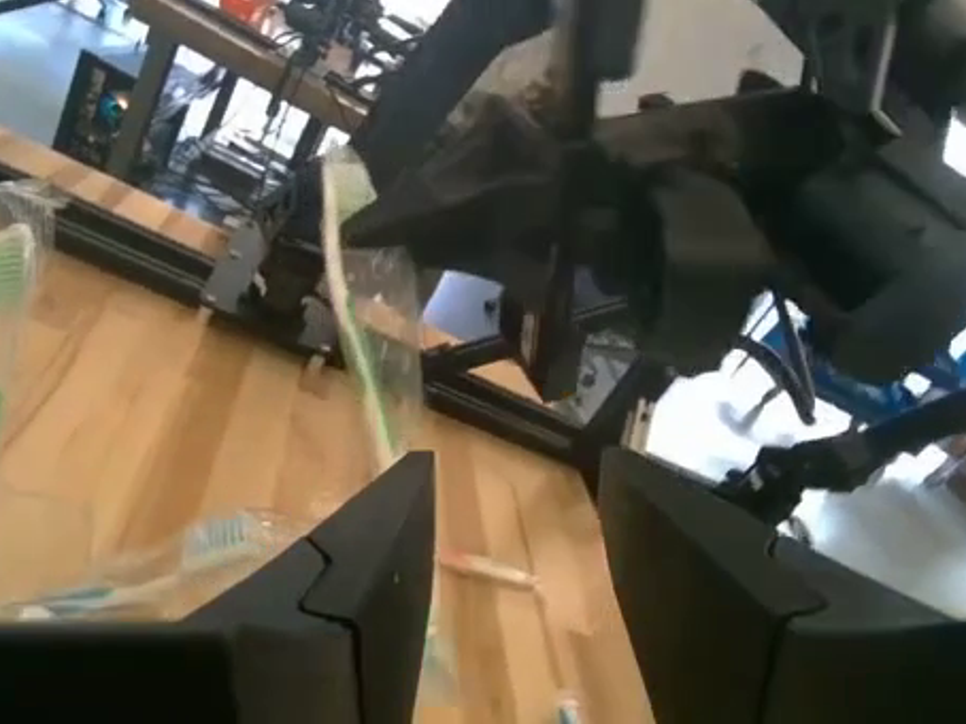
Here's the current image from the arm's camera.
Q1. Next target the green toothbrush at 5,267: what gripper-frame move gets the fingertips there?
A1. left: 16.1 cm, up: 0.3 cm, forward: 12.4 cm

